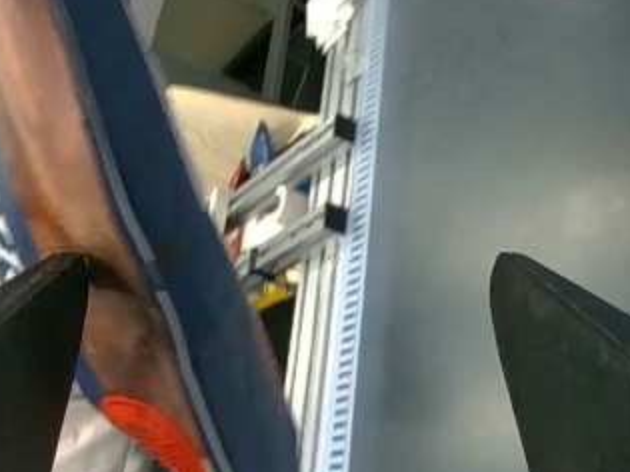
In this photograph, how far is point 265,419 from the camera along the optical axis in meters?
0.161

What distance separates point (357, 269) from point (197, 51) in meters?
3.051

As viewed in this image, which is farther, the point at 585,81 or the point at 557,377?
the point at 585,81

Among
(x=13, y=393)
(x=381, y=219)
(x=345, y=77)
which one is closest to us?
(x=13, y=393)

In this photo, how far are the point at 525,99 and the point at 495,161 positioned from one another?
0.054 meters

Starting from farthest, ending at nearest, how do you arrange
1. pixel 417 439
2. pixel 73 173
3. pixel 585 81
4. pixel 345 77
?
pixel 345 77
pixel 417 439
pixel 585 81
pixel 73 173

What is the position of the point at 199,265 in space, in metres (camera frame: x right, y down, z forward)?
(-0.021, 0.005, 0.142)

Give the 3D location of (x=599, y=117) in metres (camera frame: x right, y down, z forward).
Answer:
(0.198, -0.083, 0.544)

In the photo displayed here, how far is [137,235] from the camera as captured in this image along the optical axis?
132 millimetres

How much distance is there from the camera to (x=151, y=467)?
1052 mm

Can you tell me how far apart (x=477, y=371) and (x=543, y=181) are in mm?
145

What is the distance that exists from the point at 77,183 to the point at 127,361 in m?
0.040

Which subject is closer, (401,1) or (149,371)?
(149,371)

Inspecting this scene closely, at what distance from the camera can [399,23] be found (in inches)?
32.90

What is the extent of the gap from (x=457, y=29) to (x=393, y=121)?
111 millimetres

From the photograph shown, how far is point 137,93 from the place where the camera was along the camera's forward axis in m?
0.132

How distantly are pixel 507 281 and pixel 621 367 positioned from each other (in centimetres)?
4.8

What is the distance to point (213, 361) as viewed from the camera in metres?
0.147

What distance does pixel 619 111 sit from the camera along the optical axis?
0.529m

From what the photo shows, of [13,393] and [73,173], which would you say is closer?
[13,393]

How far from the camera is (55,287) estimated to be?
0.126 meters

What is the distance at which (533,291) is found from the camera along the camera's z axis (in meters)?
0.124

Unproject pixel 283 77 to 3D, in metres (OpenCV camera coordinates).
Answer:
(-0.120, -0.593, 2.875)
